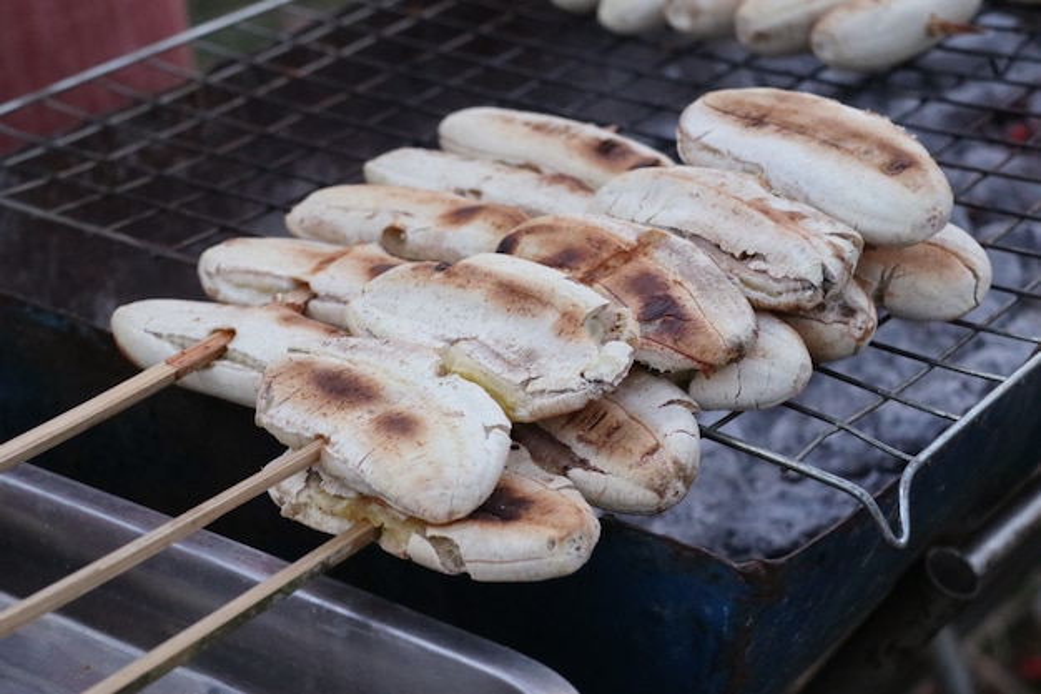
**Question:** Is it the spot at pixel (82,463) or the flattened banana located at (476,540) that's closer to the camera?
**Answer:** The flattened banana located at (476,540), it seems.

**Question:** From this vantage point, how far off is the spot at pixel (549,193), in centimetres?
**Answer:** It's 85.6 cm away.

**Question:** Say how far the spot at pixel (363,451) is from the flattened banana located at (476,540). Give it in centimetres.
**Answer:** Best guess: 4.5 cm.

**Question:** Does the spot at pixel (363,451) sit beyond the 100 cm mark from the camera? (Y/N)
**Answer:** N

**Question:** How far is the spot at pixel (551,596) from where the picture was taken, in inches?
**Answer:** That's 30.9 in.

